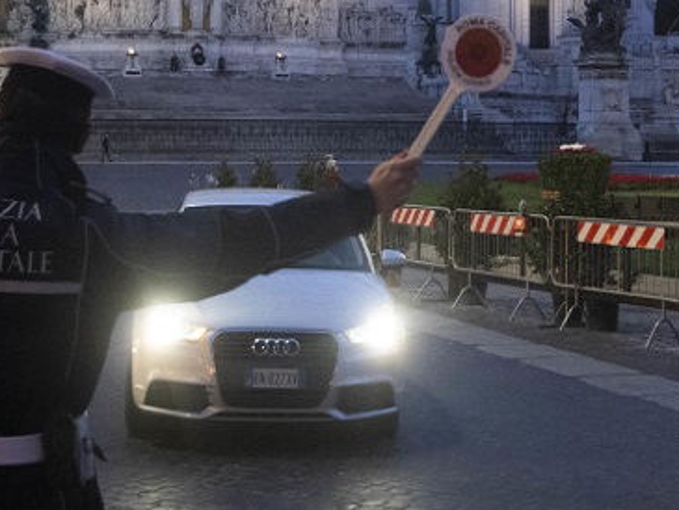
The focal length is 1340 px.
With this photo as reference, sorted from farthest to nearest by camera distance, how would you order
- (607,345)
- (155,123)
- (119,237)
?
1. (155,123)
2. (607,345)
3. (119,237)

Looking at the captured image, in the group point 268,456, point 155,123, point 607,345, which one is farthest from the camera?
point 155,123

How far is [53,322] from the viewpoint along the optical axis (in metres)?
3.08

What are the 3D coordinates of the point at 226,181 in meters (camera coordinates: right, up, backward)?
(-2.00, 1.30, -23.77)

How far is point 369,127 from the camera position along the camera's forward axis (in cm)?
5639

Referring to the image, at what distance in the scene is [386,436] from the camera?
871 centimetres

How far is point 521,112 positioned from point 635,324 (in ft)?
185

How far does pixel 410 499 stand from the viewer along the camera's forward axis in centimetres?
715

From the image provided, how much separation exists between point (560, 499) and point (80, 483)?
4366 mm

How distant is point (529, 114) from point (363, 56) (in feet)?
38.9

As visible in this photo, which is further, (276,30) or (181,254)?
(276,30)

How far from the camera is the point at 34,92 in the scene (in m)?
3.27

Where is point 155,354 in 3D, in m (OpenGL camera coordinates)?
(-1.14, -0.62, -8.35)

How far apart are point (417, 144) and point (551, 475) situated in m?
4.77

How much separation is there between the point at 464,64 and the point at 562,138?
54573mm

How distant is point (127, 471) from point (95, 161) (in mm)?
43588

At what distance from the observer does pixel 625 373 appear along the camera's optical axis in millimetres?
11731

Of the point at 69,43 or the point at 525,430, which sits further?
the point at 69,43

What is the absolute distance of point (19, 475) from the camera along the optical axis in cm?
305

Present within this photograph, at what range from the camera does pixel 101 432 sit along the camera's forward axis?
893 centimetres

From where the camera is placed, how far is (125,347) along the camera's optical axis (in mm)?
12924

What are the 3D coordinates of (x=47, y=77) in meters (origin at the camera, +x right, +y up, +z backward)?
(-0.71, 0.43, -3.30)
